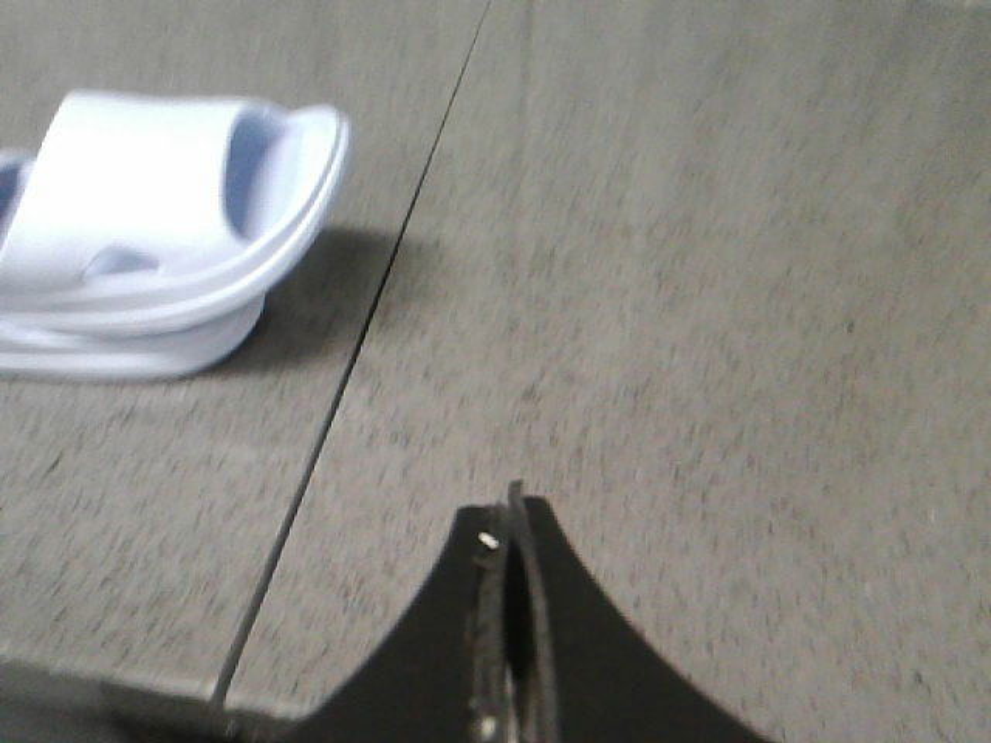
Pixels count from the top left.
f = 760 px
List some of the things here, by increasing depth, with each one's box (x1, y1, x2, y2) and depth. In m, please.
- white slipper: [0, 91, 348, 337], 0.304 m
- white slipper: [0, 299, 263, 381], 0.331 m

